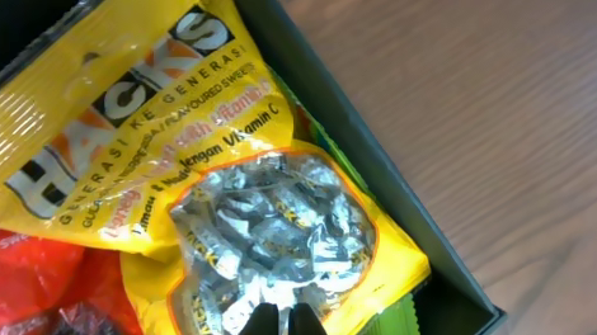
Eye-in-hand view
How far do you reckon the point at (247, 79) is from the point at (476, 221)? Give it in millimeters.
Straight line: 160 mm.
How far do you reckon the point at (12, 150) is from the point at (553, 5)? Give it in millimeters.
Straight line: 265 mm.
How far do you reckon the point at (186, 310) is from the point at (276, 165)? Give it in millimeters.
Straight line: 58 mm.
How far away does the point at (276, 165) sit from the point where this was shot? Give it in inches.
5.8 in.
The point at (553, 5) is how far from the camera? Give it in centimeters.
It's 23.2 cm away.
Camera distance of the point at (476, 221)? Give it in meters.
Somewhere near 0.232 m.
